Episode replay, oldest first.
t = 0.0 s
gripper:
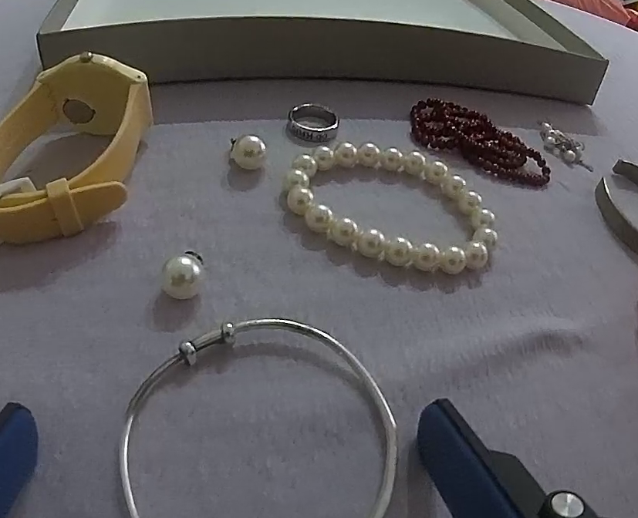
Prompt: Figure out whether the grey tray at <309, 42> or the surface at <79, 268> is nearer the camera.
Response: surface at <79, 268>

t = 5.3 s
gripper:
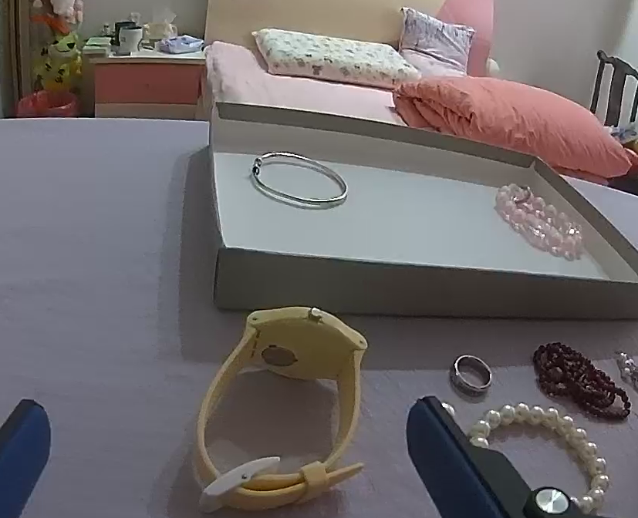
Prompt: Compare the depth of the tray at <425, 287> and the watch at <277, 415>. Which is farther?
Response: tray

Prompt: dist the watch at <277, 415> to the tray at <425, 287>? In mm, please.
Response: 99

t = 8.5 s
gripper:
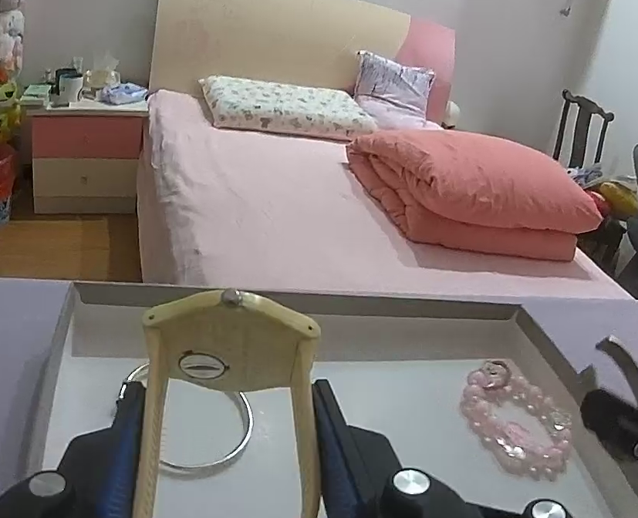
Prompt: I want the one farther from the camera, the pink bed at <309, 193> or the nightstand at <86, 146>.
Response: nightstand

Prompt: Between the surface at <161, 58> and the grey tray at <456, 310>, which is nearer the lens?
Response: grey tray at <456, 310>

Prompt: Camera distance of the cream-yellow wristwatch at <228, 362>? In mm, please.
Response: 125

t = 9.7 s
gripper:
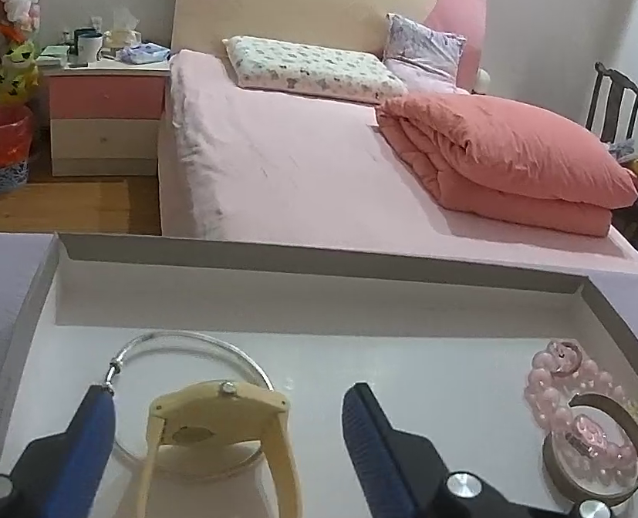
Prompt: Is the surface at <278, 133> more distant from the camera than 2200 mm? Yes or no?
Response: No.

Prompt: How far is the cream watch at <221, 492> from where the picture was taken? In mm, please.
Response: 150

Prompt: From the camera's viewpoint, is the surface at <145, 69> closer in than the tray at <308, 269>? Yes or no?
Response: No.

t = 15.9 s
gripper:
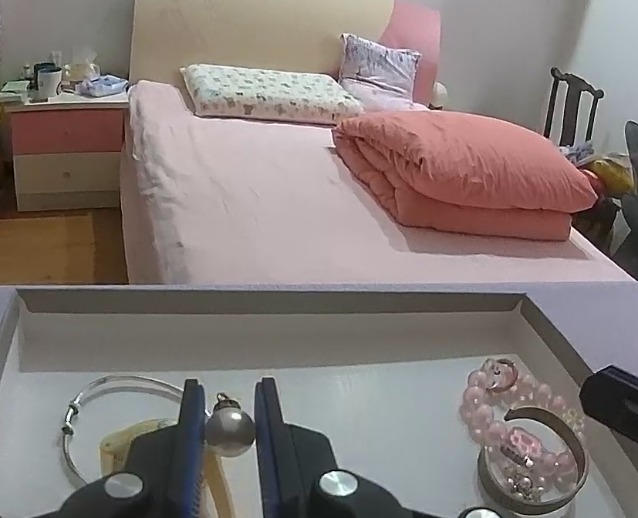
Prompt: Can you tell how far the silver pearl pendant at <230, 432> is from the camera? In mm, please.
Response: 112

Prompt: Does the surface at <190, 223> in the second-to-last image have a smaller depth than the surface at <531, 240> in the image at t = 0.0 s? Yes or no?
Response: No.

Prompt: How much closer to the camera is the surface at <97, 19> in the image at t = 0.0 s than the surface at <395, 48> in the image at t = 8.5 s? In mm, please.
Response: 1877

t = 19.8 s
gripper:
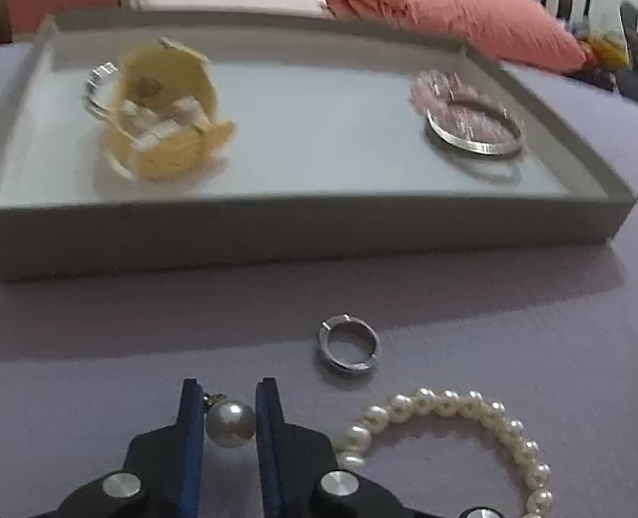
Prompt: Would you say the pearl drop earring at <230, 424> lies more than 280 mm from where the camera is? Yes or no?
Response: No.

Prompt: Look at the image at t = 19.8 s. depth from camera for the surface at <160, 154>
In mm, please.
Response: 185

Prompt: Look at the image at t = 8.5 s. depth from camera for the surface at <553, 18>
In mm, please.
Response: 2405

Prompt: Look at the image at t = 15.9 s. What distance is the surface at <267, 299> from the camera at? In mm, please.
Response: 253

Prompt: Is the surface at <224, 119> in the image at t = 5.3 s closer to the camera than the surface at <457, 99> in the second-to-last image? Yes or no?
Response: Yes.

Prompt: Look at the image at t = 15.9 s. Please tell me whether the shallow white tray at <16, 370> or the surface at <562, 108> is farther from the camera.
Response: surface at <562, 108>

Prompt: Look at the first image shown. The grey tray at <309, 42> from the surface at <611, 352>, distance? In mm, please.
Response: 183

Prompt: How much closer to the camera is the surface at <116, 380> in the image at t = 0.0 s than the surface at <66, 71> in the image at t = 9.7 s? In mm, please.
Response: 1317

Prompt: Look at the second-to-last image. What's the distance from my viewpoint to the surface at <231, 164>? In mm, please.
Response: 1271

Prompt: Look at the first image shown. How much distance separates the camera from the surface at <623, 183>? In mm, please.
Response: 220

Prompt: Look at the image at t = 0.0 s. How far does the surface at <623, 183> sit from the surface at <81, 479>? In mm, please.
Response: 276

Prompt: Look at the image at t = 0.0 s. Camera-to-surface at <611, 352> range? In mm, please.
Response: 146

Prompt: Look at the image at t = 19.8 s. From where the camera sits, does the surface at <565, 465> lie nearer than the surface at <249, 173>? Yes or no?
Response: Yes.

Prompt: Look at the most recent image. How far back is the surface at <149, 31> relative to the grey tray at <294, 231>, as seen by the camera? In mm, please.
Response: 110

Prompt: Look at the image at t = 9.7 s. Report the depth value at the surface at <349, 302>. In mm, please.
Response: 241

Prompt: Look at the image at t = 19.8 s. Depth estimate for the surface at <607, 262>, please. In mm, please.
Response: 244

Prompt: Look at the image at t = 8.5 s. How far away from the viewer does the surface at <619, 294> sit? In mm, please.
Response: 1342

